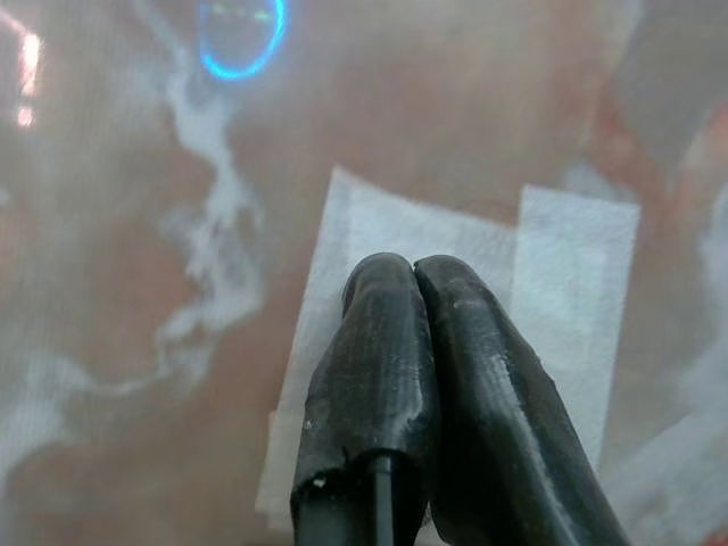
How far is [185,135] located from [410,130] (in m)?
0.053

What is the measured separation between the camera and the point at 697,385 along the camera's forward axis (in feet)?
0.444

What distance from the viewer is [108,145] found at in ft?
0.339

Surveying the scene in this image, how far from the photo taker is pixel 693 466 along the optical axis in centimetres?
13.9

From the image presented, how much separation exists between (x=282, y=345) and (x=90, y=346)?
0.147ft

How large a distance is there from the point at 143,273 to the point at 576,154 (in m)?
0.114

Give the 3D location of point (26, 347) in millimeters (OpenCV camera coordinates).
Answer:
(-78, 20, 105)

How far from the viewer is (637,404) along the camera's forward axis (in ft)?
0.436

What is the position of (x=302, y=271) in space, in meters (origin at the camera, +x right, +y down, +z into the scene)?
(-0.015, 0.002, 0.113)

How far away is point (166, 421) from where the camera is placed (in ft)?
0.367

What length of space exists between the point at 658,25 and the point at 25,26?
0.153m

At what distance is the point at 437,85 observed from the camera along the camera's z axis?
0.371ft

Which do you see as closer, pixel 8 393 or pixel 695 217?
pixel 8 393

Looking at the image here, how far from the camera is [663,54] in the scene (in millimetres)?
122

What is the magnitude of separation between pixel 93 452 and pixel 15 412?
0.020 m

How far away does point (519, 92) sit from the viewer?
117 mm

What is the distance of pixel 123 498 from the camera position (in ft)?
0.368

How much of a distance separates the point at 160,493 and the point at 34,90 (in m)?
0.099

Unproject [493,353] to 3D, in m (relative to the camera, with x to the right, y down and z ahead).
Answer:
(0.018, 0.013, 0.065)
